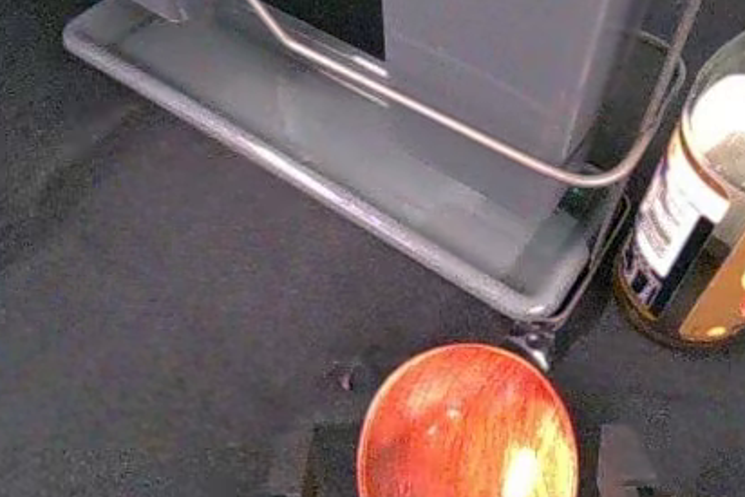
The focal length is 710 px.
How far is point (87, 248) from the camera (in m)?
0.253
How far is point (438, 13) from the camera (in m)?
0.175
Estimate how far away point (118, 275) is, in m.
0.248
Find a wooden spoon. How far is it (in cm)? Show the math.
Position in the image: (465, 458)
Edge pixels: (356, 487), (577, 453)
Apparent size = √((577 - 356)² + (487 - 453)²) = 224 px
True size ≈ 6.0 cm
Distance = focal length × true size / apparent size = 710 × 6.0 / 224 = 19.0 cm
